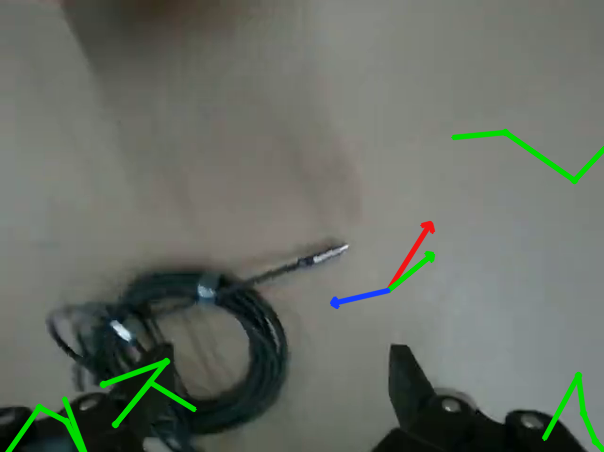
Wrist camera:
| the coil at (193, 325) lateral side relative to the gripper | left |
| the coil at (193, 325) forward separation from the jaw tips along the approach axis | 11.3 centimetres |
